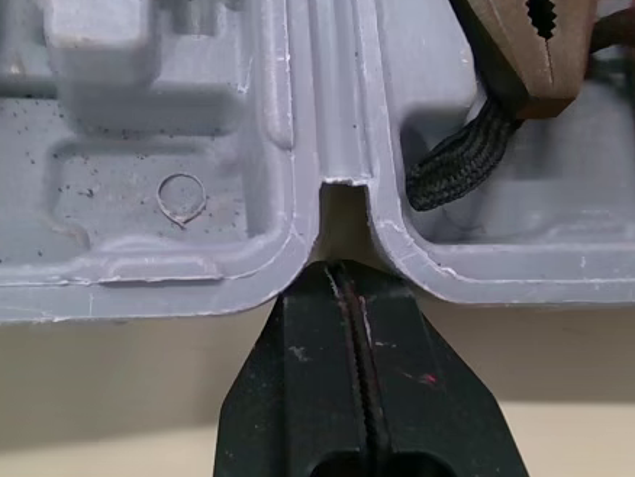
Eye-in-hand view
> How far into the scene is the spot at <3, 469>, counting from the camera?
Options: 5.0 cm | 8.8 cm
8.8 cm
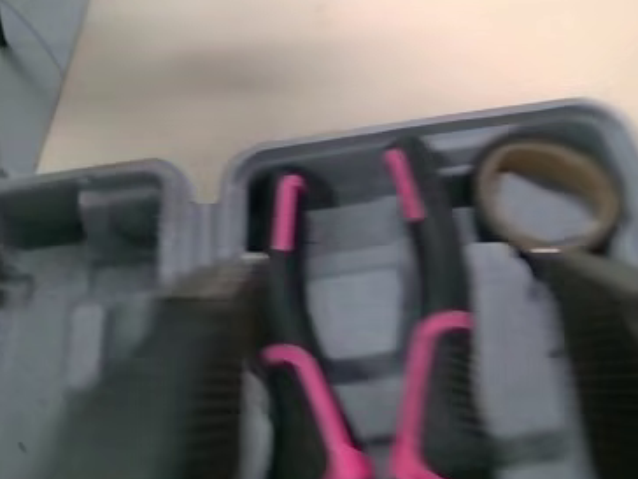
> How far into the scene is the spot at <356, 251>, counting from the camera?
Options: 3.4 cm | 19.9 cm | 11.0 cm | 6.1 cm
19.9 cm
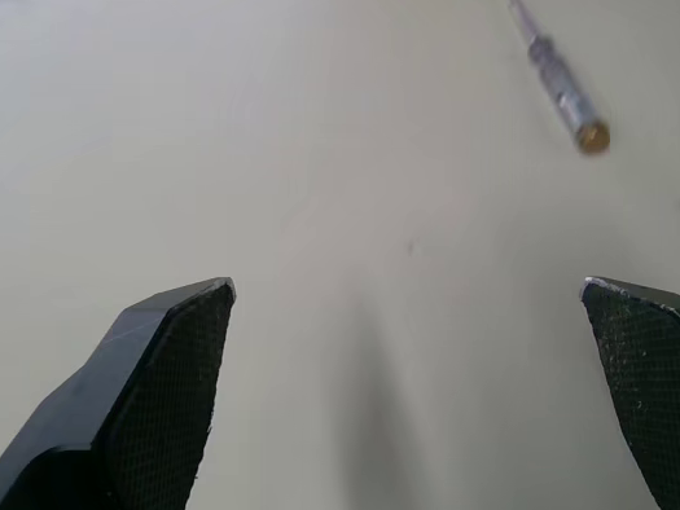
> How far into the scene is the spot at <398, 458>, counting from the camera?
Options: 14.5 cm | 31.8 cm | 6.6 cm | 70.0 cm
14.5 cm
